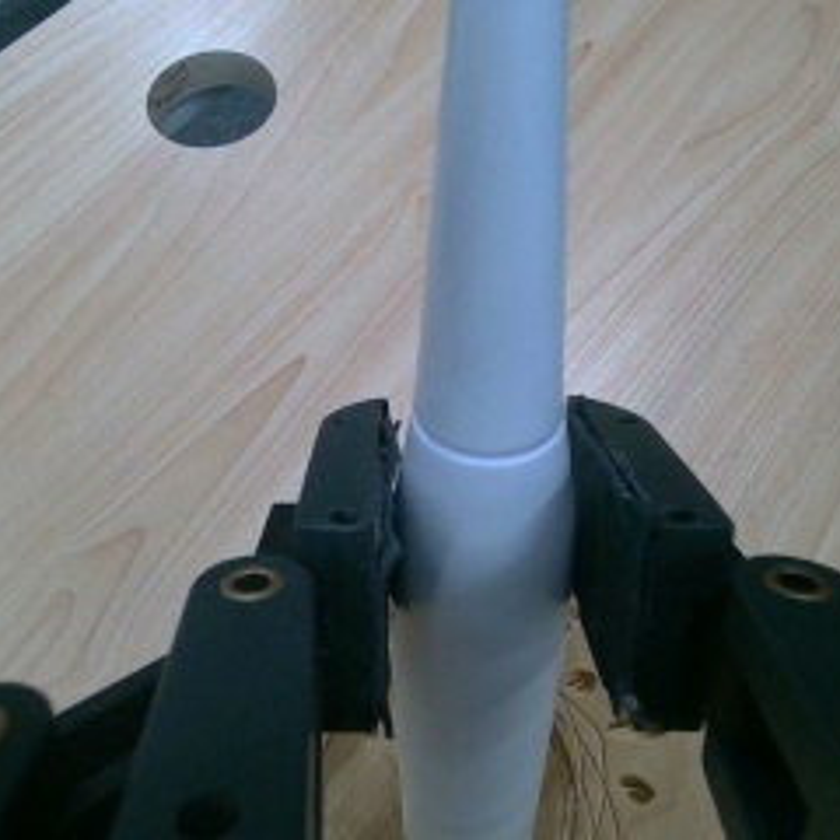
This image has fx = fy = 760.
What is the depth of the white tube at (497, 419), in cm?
9.0
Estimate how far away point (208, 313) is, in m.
0.249
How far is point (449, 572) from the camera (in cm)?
9.3
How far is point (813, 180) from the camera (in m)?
0.267
